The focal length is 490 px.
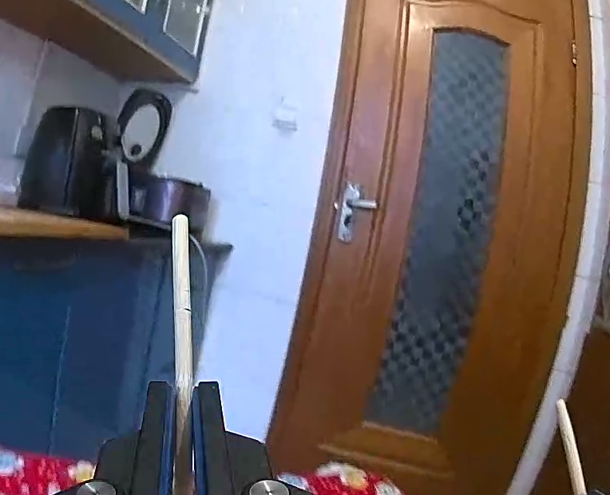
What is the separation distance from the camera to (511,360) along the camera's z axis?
1.449 m

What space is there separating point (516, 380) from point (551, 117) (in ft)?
2.721

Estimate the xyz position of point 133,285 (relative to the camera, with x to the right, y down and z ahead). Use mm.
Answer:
(-395, 88, 1092)

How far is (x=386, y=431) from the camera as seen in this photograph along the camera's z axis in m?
1.502

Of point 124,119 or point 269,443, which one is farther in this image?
point 269,443

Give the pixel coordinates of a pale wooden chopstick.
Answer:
[183,298]

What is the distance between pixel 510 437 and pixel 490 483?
16.7cm

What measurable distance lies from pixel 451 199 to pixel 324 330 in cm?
56.8

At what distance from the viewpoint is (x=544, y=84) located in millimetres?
1436

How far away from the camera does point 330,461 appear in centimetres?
151.7

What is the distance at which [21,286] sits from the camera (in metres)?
0.715

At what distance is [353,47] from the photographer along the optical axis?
1.535 m

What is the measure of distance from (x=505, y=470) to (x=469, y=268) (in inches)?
26.66

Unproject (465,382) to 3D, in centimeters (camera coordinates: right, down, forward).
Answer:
(52.7, 41.3, 147.5)

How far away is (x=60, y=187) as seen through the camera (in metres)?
1.072

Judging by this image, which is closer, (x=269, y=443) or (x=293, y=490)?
(x=293, y=490)

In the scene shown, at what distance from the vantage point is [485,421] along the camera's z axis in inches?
57.35

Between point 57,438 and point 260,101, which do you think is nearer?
point 57,438
